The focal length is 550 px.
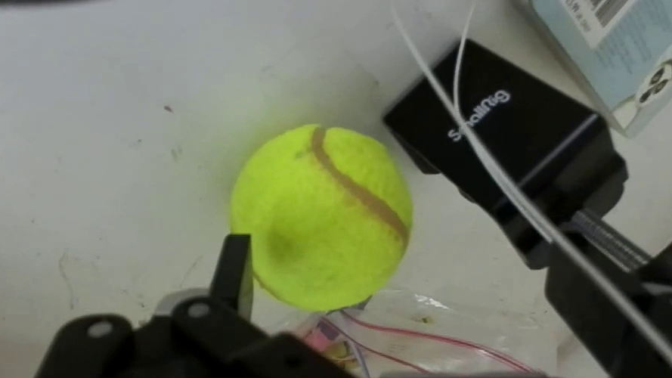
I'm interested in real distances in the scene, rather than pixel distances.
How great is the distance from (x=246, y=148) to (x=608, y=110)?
196mm

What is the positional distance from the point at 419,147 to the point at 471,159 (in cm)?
2.2

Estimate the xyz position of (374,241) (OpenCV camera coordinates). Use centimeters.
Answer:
(1.2, 1.6, 17.0)

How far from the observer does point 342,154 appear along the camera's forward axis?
0.170m

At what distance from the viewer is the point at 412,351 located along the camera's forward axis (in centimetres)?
25.1

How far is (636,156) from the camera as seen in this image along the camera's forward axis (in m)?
0.359

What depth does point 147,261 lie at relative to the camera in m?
0.203

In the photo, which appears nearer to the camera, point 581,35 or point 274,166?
point 274,166

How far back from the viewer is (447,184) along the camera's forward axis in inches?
10.83

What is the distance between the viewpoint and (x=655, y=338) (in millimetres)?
102

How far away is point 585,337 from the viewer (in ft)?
0.479

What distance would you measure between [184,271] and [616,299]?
15.0 cm

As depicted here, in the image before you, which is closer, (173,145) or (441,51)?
(173,145)

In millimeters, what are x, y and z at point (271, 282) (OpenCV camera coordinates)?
(-20, 29, 175)

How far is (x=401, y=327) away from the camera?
261 mm

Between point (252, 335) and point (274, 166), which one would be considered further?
point (274, 166)

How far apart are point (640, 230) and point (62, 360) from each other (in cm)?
45.4

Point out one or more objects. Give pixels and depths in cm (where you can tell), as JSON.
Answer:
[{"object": "glossy white counter", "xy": [77, 99], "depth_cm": 15.2}, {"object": "tennis ball", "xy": [321, 218], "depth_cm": 16.5}, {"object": "thin white cord", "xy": [511, 186]}]
